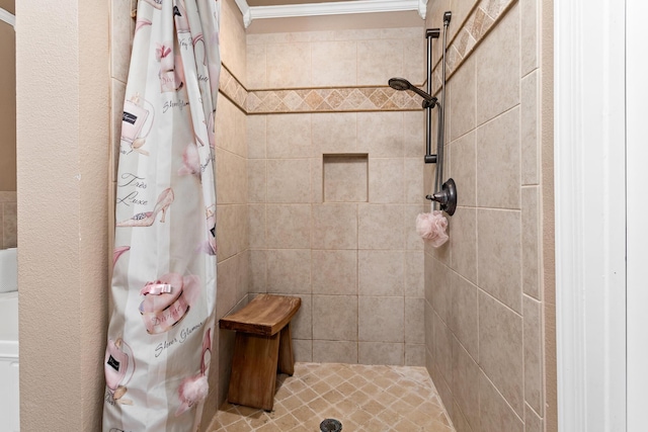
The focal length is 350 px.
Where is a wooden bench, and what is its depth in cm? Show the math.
Position in the image: (260, 348)
Opposite edges: (249, 406), (271, 295)
Span in pixels = √((271 − 249)² + (406 − 295)²) = 113 px
True span ≈ 45.0 cm
Depth = focal length × true span ÷ span in pixels = 350 × 45.0 ÷ 113 = 139.4 cm
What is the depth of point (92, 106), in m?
0.828
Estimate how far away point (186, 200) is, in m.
0.950
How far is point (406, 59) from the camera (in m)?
1.658
